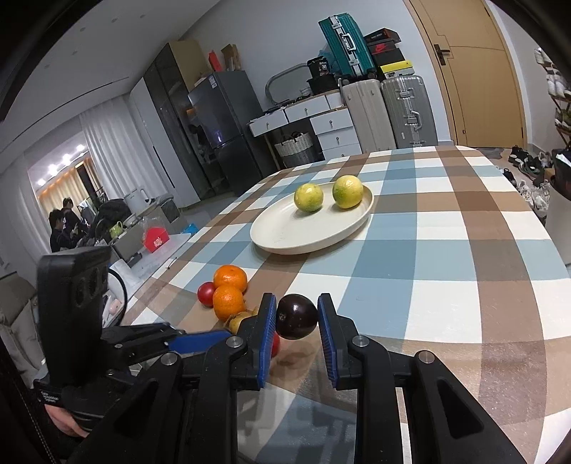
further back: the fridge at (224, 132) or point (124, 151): Point (124, 151)
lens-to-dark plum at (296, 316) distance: 0.11 m
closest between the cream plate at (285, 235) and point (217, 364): Point (217, 364)
